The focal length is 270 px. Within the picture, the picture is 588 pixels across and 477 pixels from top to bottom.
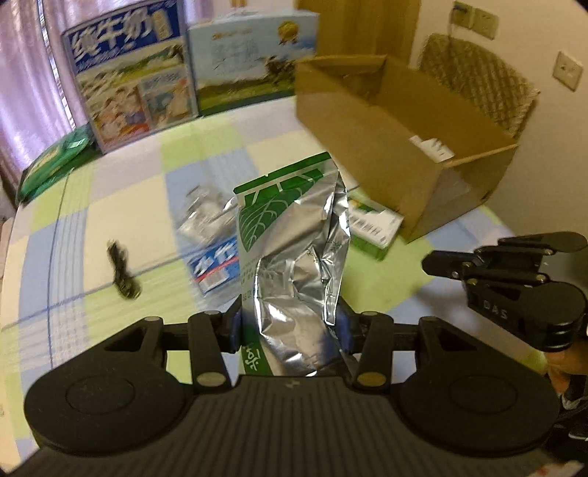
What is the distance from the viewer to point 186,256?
31.1 centimetres

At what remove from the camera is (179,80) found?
42.2 centimetres

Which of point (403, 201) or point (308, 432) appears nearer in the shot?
point (308, 432)

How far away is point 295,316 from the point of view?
118mm

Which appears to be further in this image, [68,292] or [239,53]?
[239,53]

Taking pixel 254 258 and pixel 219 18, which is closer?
pixel 254 258

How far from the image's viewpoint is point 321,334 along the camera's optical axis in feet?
0.379

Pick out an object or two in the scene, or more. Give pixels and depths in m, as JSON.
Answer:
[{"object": "wicker chair", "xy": [478, 84], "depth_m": 0.578}, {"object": "open cardboard box", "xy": [397, 147], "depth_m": 0.276}, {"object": "blue label", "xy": [213, 264], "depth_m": 0.273}]

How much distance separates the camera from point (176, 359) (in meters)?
0.235

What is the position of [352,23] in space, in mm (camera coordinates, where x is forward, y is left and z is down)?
(605, -174, -609)

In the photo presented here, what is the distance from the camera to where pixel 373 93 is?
1.696 feet

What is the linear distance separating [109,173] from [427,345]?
1.691ft

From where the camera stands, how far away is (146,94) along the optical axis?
1.330 feet

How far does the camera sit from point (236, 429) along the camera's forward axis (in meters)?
0.044

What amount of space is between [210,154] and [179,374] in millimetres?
340

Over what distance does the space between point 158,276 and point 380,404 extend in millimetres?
299

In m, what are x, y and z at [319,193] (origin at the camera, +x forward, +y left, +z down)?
(0.143, -0.014, -0.022)

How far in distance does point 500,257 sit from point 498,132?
10.34 inches
